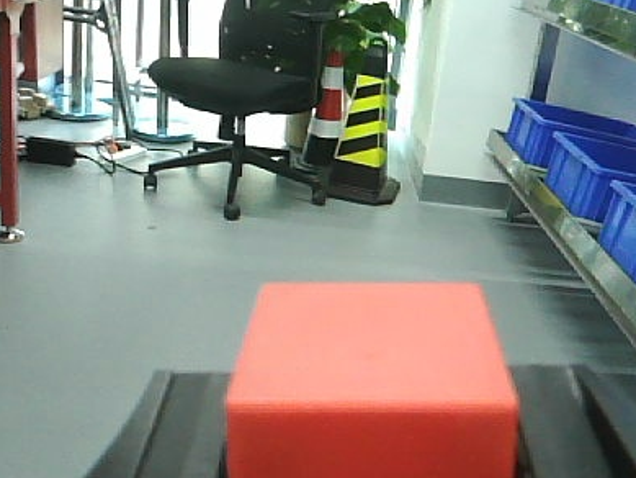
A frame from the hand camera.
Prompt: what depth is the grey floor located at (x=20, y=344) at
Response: 1.96 m.

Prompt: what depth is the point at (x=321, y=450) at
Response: 0.09 m.

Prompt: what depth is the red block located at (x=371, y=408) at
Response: 0.08 m.

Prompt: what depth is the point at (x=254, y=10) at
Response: 3.10 m.

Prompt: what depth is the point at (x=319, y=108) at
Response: 3.37 m.

